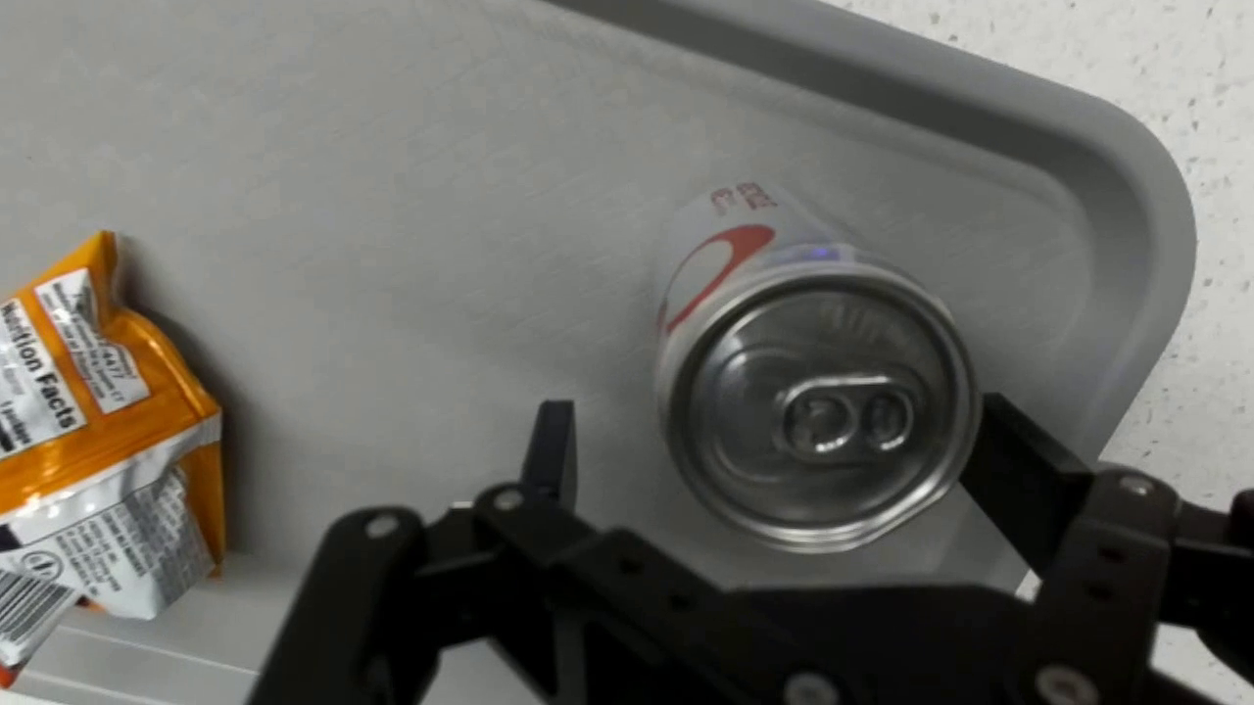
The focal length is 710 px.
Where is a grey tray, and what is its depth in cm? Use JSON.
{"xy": [389, 174], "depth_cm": 21.3}
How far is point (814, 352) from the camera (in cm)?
12.1
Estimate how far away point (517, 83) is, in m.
0.20
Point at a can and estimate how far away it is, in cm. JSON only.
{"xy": [820, 395], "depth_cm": 12.1}
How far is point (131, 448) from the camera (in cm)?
20.0
